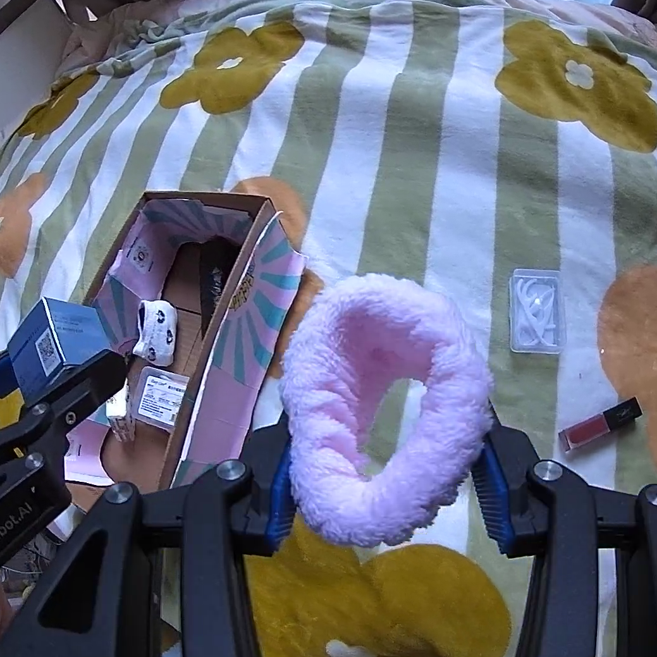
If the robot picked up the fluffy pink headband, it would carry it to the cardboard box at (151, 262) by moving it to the left in the frame.
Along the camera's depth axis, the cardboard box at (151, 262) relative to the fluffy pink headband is farther.
